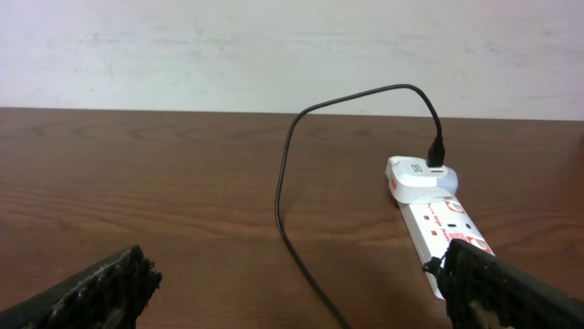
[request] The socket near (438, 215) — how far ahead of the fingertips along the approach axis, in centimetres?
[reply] About 19.0 cm.
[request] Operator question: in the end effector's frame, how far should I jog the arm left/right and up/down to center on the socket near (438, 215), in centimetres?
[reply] 15.6 cm to the right, 10.8 cm down.
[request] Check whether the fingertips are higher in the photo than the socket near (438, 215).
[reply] No.
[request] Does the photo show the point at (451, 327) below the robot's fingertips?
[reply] Yes.
